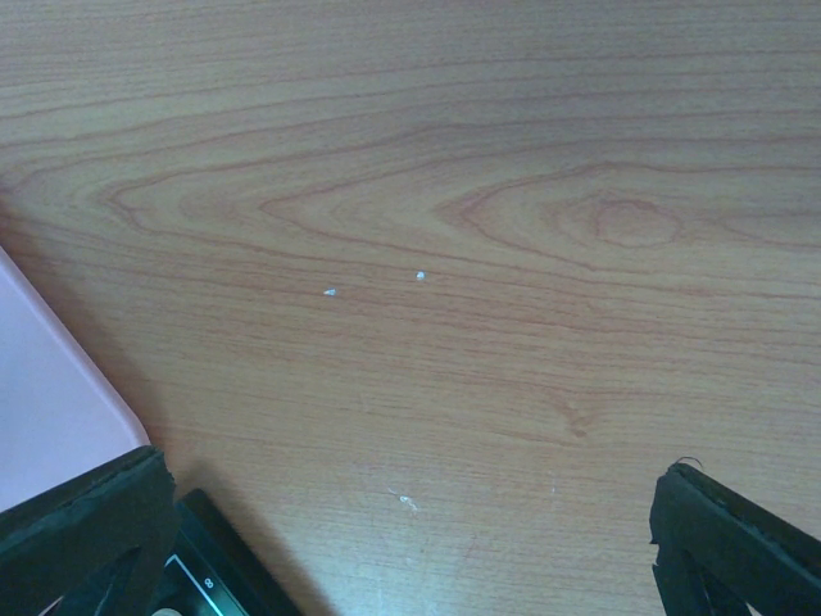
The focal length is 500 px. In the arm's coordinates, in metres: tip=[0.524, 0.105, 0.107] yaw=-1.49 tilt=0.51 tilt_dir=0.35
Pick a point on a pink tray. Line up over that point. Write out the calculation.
Pink tray: pixel (67, 422)
Going straight down, the gripper lands at: (454, 408)
Offset right in the image ≈ -0.161 m
Offset up in the image ≈ -0.011 m
Image right, in the arm's axes = (cos(yaw), sin(yaw)) = (cos(-1.49), sin(-1.49)) = (0.081, -0.997)
Image up, in the arm's axes = (-sin(yaw), cos(yaw)) = (0.997, 0.081)
Move = offset right · image right + offset up · image up = -0.161 · (0.081, -0.997) + (-0.011) · (0.997, 0.081) = (-0.024, 0.160) m
Goal = tip + move = (0.524, 0.105) + (-0.024, 0.160) = (0.500, 0.265) m
Length of the move = √((-0.024)² + 0.160²) = 0.162 m
Lined up before the move (within 0.02 m)? 0.162 ≥ 0.02, so no
